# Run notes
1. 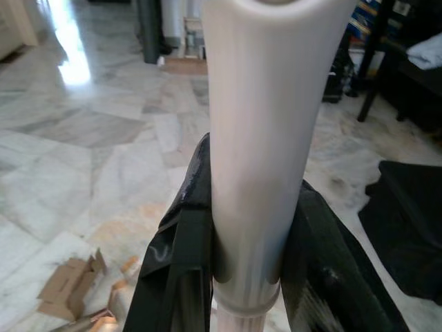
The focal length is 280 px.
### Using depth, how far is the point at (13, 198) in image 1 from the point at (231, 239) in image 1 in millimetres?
1227 mm

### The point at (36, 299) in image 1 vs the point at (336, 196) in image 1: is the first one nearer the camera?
Yes

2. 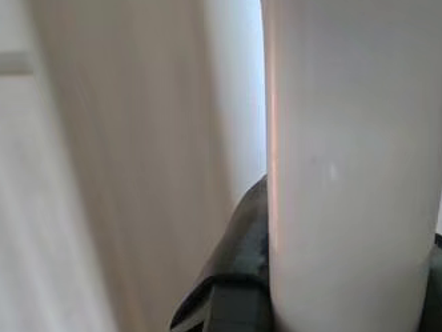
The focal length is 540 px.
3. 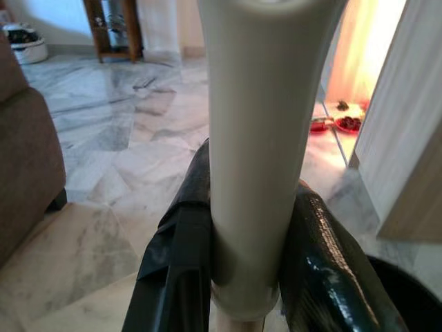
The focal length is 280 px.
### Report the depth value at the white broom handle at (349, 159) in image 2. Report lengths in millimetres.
57 mm

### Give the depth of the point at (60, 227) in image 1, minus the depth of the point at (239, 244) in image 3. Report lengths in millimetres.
873 mm

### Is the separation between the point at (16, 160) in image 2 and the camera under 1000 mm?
Yes

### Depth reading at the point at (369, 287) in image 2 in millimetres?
60 mm

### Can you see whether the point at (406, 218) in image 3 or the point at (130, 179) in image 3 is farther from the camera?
The point at (130, 179) in image 3

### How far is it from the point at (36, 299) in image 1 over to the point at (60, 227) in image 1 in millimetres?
235 mm

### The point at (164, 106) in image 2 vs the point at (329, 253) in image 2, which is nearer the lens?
The point at (329, 253) in image 2

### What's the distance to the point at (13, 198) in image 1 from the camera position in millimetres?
1019 mm

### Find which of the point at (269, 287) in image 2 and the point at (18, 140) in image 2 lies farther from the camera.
The point at (18, 140) in image 2

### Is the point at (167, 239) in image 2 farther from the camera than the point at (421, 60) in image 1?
No

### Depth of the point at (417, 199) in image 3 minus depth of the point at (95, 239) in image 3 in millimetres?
-127 mm

